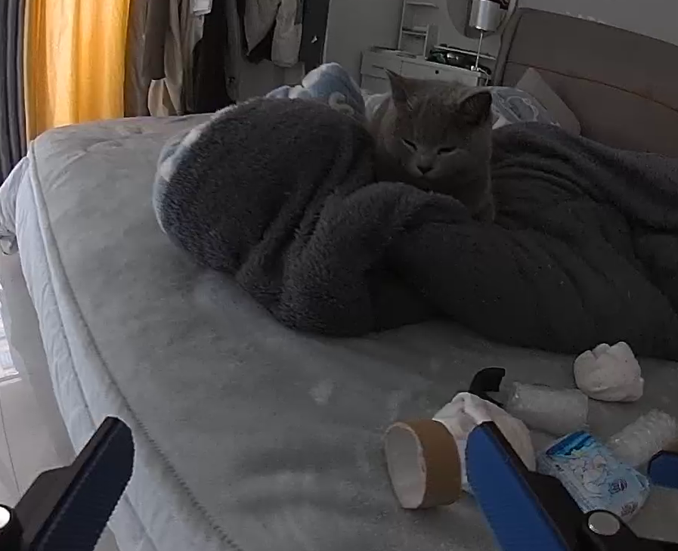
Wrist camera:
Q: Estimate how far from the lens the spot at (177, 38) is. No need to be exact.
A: 148 cm
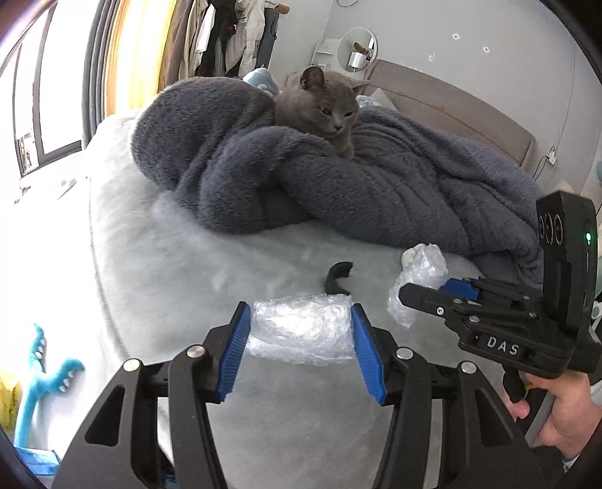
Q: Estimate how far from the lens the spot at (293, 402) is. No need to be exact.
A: 13 cm
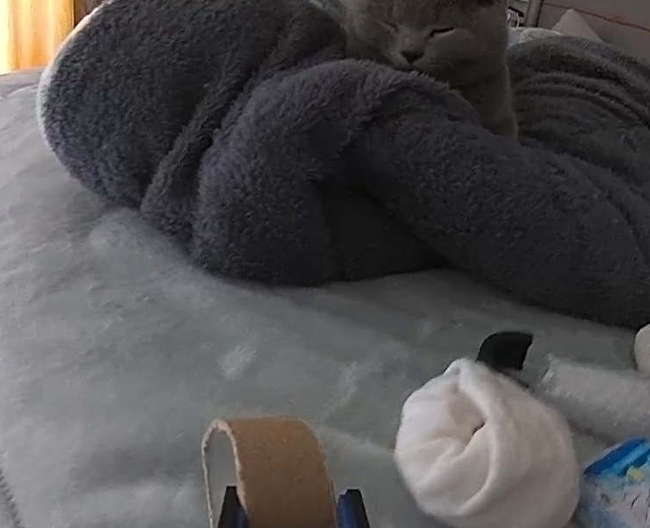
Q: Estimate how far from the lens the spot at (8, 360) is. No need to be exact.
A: 22 cm
